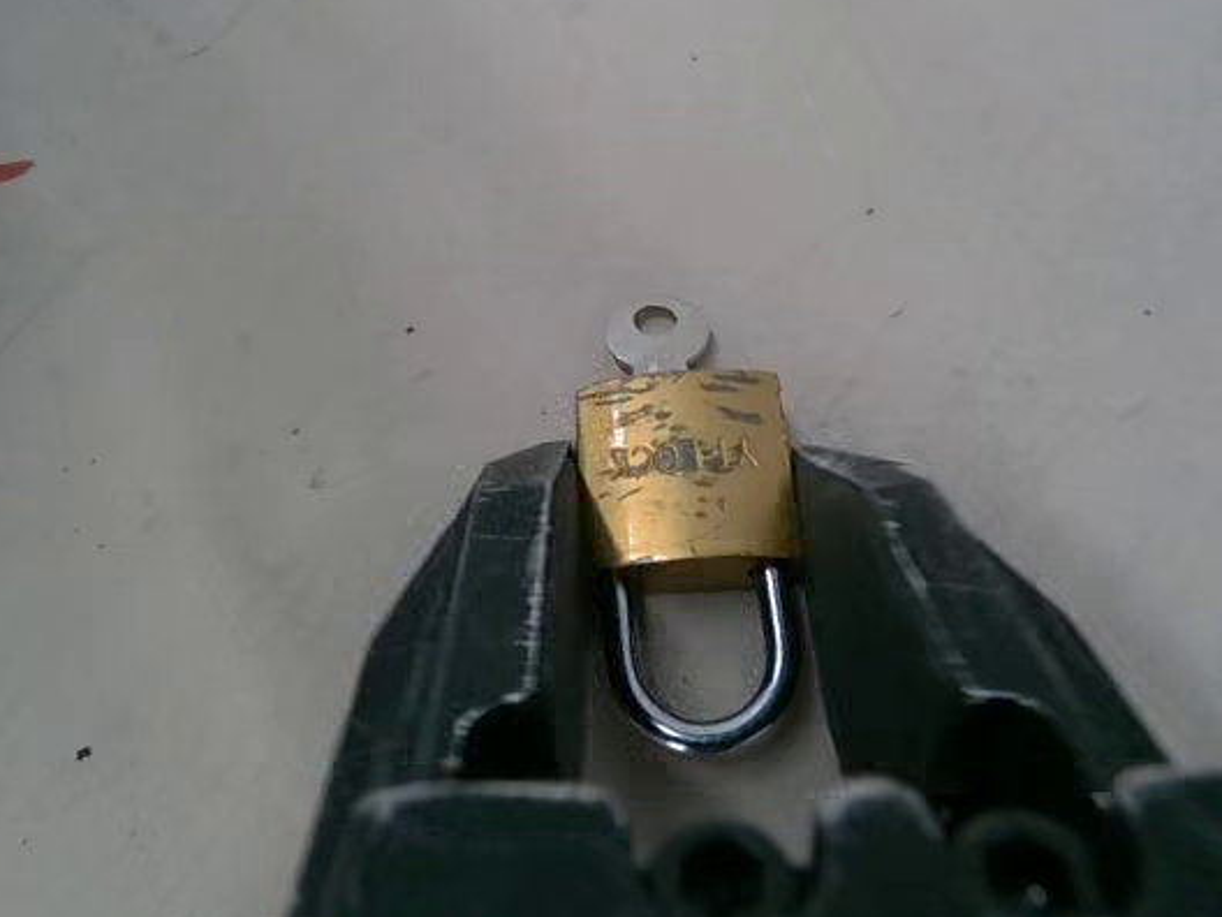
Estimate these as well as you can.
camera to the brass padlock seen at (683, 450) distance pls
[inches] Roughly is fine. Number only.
4

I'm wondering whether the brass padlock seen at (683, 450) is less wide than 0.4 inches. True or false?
False

